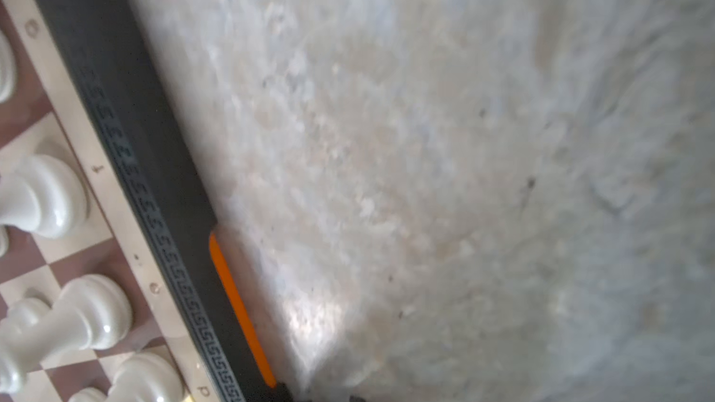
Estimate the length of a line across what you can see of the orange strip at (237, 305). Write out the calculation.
Actual size ≈ 4.5 cm
Opposite edges: (209, 237), (272, 388)
Size in the image = sqrt((272 - 209)^2 + (388 - 237)^2) = 164 px
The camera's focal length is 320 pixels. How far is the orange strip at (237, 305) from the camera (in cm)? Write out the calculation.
Depth = focal length * actual size / size in the image = 320 * 4.5 / 164 = 8.8 cm
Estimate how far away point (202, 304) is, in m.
0.082
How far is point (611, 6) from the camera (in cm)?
5.4
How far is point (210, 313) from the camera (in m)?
0.083
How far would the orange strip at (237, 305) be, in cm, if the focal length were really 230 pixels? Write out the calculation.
Depth = focal length * actual size / size in the image = 230 * 4.5 / 164 = 6.3 cm
